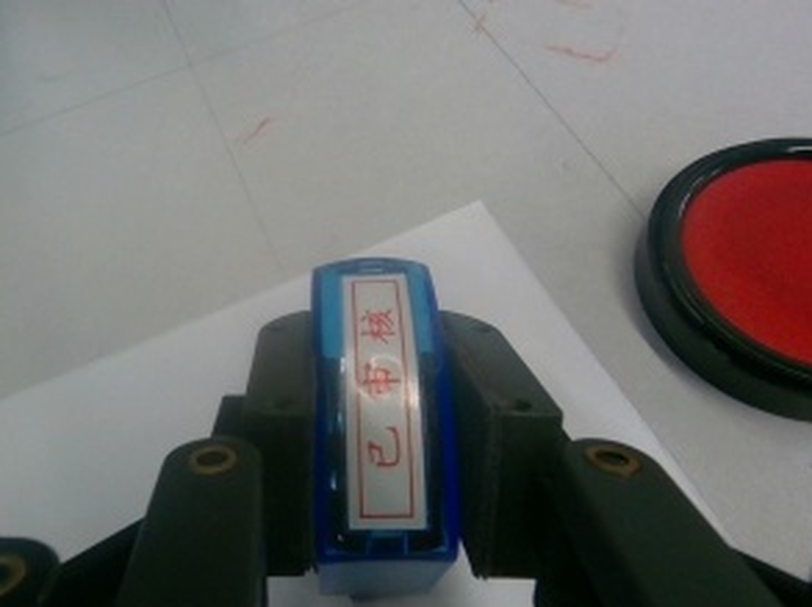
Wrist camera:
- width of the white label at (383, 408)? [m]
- 0.010 metres
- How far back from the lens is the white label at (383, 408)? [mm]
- 86 millimetres
